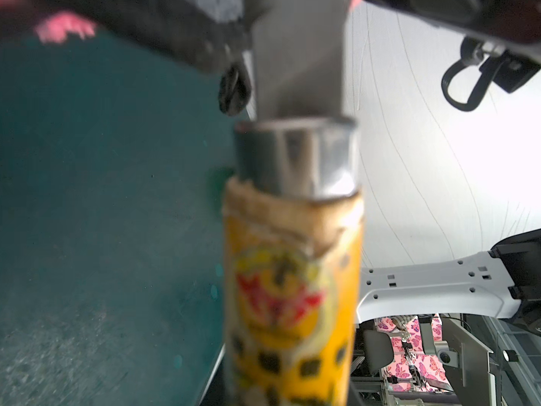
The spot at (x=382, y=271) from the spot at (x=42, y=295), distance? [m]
0.330

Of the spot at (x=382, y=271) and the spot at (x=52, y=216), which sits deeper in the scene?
spot at (x=382, y=271)

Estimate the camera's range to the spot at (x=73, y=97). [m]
0.204

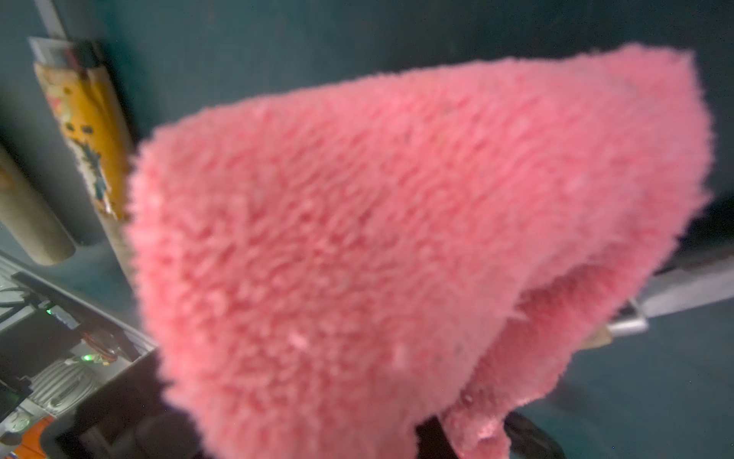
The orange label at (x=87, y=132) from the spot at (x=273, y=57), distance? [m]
0.097

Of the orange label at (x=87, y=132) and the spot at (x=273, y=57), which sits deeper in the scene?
orange label at (x=87, y=132)

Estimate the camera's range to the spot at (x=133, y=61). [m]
0.110

